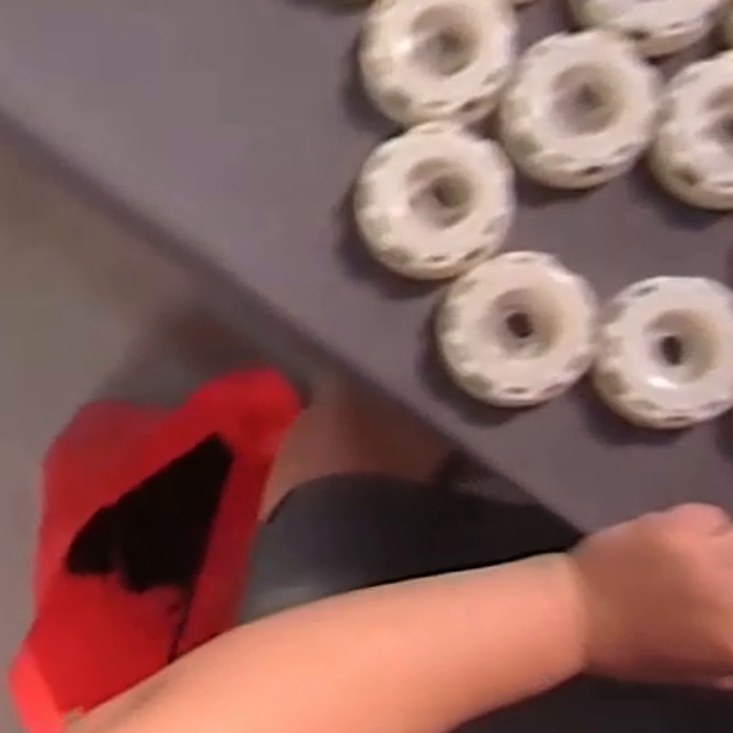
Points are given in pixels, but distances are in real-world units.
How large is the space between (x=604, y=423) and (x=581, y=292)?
6.3cm

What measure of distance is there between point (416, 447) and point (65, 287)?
0.676 m

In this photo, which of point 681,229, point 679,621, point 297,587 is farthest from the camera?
point 297,587

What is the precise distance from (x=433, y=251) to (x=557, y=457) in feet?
0.361

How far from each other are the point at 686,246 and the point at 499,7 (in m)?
0.141

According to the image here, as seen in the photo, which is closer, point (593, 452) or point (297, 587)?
point (593, 452)

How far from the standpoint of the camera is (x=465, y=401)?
0.473 meters

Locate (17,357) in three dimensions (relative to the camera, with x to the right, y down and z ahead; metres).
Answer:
(-0.408, -0.011, 1.205)

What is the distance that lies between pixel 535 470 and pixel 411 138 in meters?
0.159

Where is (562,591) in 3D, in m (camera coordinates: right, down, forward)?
(0.087, 0.100, 0.460)

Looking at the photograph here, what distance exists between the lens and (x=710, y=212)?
0.487 m

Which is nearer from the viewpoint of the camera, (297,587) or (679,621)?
(679,621)

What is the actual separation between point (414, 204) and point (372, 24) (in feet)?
0.279

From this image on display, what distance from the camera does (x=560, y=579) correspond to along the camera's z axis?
46.3cm

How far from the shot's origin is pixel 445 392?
47.4cm

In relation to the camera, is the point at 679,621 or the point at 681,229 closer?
the point at 679,621

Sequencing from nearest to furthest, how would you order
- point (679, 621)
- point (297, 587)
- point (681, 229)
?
point (679, 621) → point (681, 229) → point (297, 587)

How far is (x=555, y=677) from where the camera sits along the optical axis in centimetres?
45.0

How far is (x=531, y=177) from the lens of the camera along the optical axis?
46.9 centimetres

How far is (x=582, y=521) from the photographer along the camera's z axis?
0.472m

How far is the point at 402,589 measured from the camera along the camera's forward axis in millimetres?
428

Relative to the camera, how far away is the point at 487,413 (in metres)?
0.473

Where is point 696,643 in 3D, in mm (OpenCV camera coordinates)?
(139, 117, 437)
